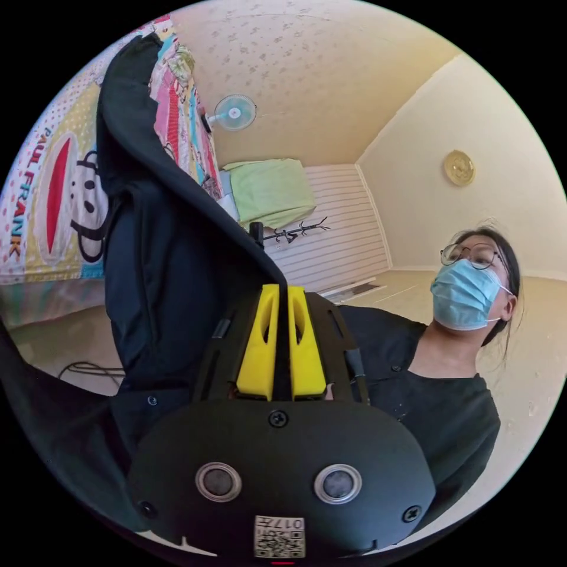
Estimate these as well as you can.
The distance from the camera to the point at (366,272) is 2.4 m.
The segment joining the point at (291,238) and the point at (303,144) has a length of 1.3 m.
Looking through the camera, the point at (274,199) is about 1.9 m away.
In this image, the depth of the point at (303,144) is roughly 1.6 m.
